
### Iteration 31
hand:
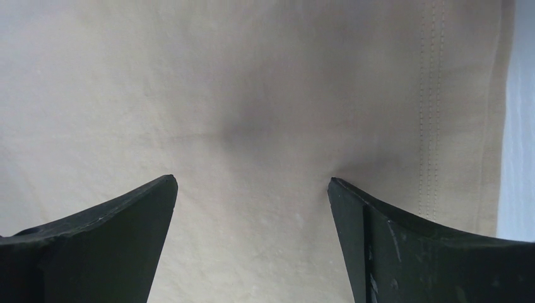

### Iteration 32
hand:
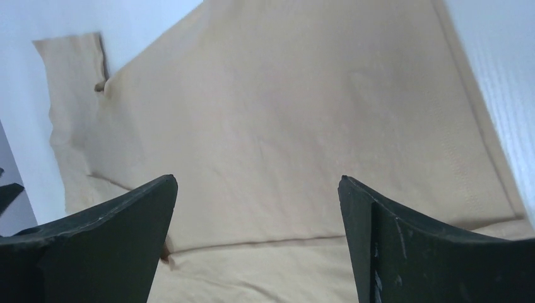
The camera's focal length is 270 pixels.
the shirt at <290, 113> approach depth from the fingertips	113 millimetres
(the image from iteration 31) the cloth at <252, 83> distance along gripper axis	39 millimetres
